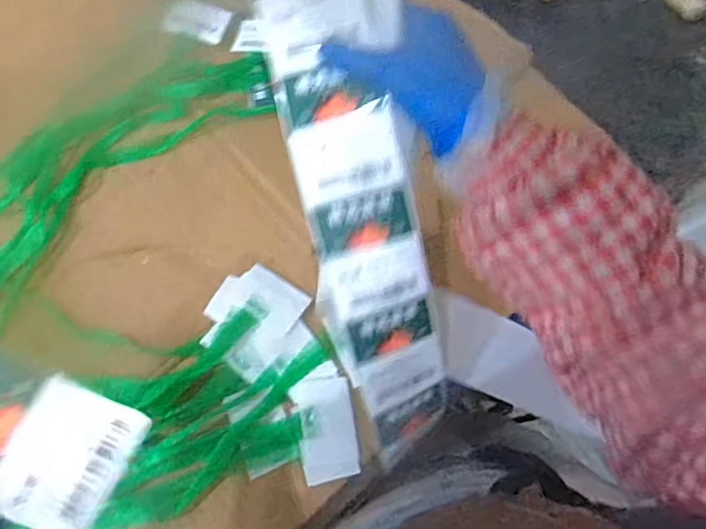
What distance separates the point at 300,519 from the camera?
432 millimetres

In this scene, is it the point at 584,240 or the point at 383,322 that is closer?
the point at 584,240

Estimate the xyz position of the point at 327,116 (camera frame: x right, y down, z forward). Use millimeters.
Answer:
(-16, -89, 331)

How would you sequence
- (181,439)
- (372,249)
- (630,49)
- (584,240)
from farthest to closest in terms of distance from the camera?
1. (630,49)
2. (181,439)
3. (372,249)
4. (584,240)

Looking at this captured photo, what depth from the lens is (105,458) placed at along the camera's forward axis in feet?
0.798

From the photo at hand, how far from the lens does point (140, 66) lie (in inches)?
20.54

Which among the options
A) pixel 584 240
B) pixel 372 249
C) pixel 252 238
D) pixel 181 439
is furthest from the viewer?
pixel 252 238

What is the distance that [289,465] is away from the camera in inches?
17.19

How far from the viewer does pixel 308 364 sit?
45.0 centimetres

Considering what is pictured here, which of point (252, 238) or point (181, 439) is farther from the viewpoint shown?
point (252, 238)

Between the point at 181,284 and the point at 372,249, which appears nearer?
the point at 372,249

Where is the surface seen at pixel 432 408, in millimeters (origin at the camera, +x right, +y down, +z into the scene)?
(58, 106, 451)

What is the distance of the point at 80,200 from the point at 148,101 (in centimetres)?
11.4

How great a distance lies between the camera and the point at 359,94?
12.83 inches

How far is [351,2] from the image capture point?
0.316 metres

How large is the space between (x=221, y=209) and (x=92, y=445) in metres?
0.281

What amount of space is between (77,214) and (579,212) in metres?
0.400

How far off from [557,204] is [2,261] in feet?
1.395

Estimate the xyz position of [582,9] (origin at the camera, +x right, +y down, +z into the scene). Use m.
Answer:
(0.255, -0.285, 0.618)

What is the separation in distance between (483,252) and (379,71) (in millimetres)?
119

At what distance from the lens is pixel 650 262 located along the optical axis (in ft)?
0.986

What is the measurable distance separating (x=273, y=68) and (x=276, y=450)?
10.91 inches

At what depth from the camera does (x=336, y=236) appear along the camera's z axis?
355 millimetres
